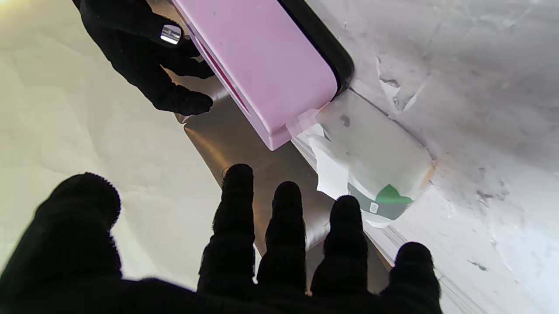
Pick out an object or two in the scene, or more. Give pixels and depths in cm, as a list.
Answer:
- green label (384,198): 17.1 cm

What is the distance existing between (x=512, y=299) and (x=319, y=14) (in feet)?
0.865

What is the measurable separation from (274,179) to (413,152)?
1.212 feet

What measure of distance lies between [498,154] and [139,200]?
563 millimetres

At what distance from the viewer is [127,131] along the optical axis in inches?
21.54

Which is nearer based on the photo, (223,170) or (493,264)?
(493,264)

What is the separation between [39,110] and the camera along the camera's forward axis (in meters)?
0.564

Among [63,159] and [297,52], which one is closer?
[297,52]

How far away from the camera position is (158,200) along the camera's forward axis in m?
0.502

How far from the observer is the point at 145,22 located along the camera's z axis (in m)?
0.195

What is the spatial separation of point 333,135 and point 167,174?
44.1 cm

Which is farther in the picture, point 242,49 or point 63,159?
point 63,159

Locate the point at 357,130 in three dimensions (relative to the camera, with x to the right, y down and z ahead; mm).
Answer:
(59, -23, 175)

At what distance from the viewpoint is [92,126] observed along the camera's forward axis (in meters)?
0.551

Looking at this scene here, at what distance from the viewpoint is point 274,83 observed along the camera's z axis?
169 mm

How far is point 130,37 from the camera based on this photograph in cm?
22.6

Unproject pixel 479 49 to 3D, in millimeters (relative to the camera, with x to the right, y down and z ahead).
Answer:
(84, -46, 98)

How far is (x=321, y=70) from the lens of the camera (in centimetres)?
17.1
